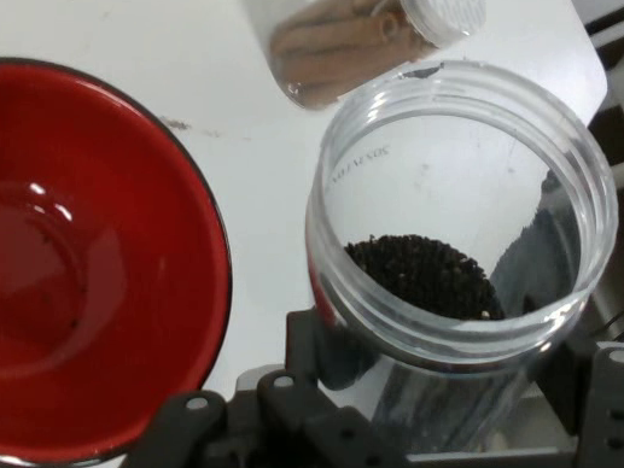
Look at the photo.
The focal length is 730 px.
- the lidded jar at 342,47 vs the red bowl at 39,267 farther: the lidded jar
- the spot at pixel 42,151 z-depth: 0.312 meters
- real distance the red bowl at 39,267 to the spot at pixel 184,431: 0.218 meters
